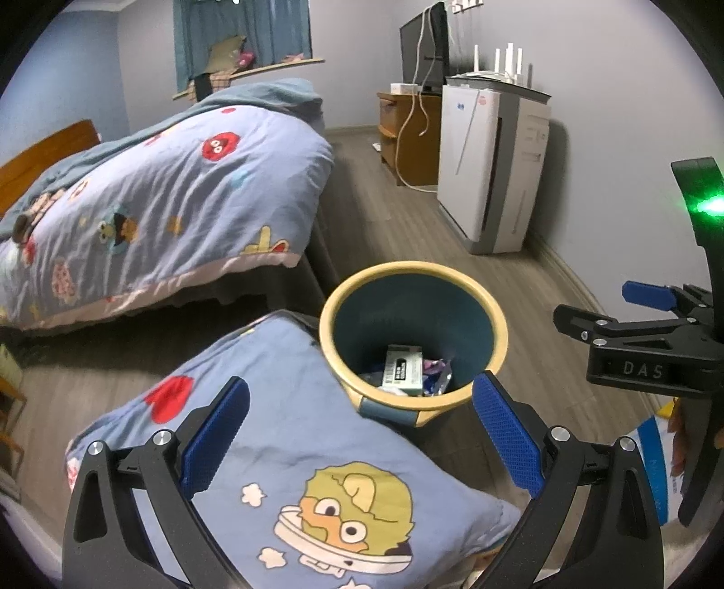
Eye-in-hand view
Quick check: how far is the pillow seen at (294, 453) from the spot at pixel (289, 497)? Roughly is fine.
2 in.
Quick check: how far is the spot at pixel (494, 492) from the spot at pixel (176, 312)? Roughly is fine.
39 in.
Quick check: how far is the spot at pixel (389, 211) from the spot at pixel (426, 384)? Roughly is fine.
35 in.
